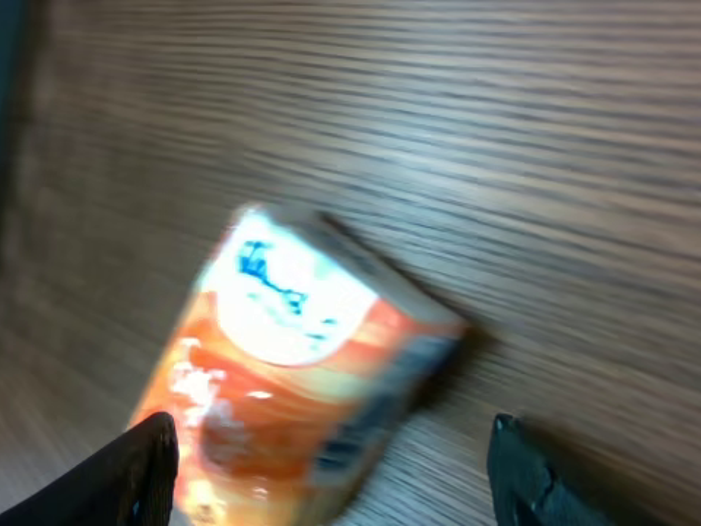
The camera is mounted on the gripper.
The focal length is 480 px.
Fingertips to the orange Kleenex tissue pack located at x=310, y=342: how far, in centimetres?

Close to 2.0cm.

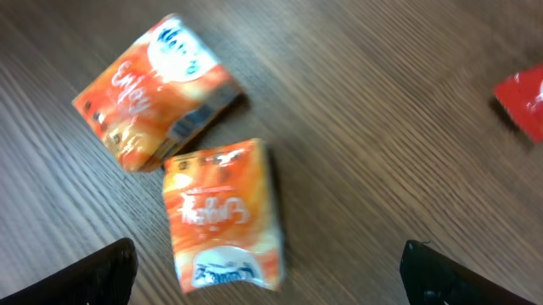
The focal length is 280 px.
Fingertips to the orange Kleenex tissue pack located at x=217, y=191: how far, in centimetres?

Close to 4.1cm.

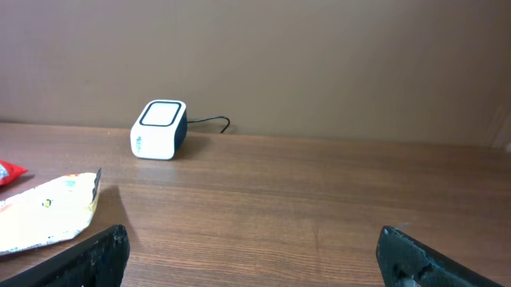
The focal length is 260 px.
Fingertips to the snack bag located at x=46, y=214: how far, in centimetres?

Close to 33.3cm.

